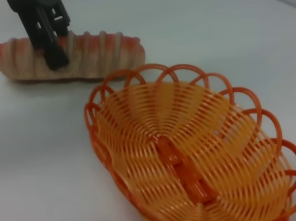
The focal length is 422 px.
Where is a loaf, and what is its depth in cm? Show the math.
Position in the image: (103, 51)
Edges: (68, 35), (70, 79)
Size in the image = sqrt((70 - 68)^2 + (79 - 35)^2) = 44 px
Real size: about 4.3 cm
Distance from the camera = focal length * real size / size in the image = 422 * 4.3 / 44 = 41.2 cm
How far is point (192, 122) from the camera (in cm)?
33.1
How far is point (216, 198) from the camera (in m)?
0.273
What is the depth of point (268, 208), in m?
0.255
